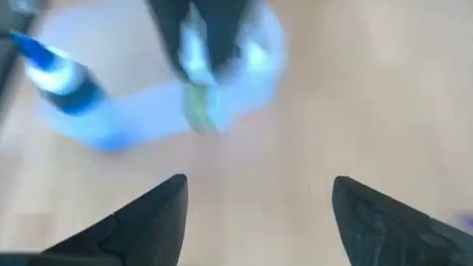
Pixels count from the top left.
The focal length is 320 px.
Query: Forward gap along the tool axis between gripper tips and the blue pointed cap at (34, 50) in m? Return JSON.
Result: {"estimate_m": 0.106}
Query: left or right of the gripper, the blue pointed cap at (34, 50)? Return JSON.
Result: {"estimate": "left"}
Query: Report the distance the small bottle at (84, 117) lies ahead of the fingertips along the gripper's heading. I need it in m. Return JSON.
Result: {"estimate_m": 0.123}
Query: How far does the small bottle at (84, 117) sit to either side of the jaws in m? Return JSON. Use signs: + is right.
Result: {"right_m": -0.114}
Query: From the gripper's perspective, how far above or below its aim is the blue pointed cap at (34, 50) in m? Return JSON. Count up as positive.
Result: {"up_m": 0.038}
